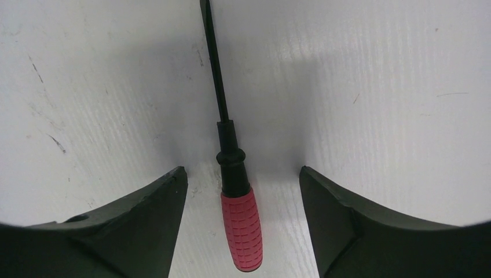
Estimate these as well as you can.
Distance from the end of the fingers to the screwdriver at (240, 229), please. A rough figure will do. Tell me briefly.
3 cm in a straight line.
